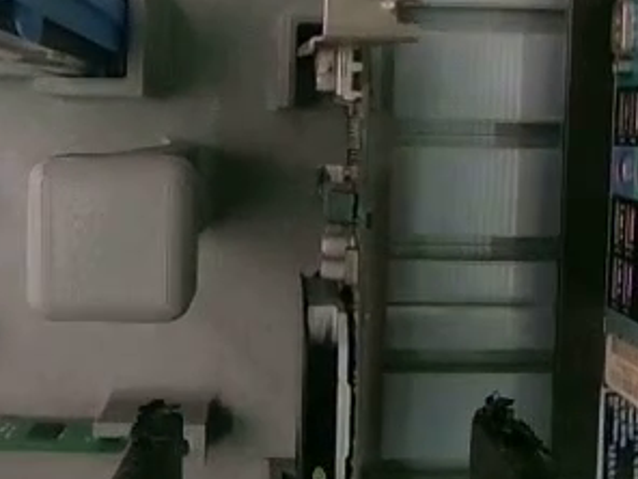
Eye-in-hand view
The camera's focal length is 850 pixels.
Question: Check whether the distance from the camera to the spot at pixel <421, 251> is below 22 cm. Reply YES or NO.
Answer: NO

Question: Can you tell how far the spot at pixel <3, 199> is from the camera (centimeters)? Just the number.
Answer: 28.2

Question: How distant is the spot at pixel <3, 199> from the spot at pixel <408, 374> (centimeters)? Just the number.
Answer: 15.2

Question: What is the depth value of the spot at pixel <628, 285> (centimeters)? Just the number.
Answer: 26.9

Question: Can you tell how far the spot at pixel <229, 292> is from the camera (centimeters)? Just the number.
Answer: 29.1

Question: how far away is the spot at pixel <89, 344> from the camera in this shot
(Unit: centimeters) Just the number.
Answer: 29.0

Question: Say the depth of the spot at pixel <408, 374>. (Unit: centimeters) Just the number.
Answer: 30.5

